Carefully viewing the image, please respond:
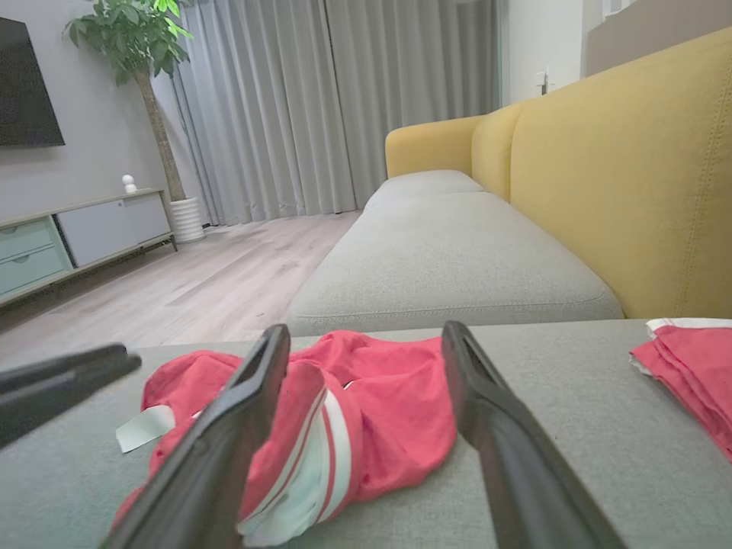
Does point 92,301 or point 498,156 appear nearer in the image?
point 498,156

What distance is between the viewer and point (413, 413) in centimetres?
25.7

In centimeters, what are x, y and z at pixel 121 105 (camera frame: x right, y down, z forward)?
(-196.3, -135.5, 302.9)

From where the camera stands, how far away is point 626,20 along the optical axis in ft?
3.85

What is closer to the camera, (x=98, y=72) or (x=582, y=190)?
(x=582, y=190)

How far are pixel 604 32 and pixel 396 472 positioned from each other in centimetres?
167.2

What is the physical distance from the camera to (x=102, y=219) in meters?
2.31

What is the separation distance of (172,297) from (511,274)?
69.74 inches

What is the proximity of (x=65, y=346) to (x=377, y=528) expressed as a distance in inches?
70.17

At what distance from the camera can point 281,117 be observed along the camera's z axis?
361.7 cm

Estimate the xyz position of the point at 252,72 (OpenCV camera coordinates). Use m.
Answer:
(-1.048, -1.839, 3.532)

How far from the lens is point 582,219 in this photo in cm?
75.6

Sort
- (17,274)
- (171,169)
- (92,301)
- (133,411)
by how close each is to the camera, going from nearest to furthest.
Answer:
1. (133,411)
2. (17,274)
3. (92,301)
4. (171,169)

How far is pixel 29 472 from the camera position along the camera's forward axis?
0.883ft

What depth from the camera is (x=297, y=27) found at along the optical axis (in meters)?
3.35

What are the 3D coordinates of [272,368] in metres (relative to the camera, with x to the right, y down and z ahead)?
(-0.023, 0.023, 0.090)

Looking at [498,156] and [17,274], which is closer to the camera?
[498,156]

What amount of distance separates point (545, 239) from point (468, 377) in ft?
2.62

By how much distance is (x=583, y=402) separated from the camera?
276 mm

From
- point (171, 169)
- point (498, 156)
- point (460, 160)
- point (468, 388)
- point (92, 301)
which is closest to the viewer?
point (468, 388)

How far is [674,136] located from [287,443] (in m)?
0.59

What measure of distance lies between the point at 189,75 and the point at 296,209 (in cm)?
156.8

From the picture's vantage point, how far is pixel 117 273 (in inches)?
100.15
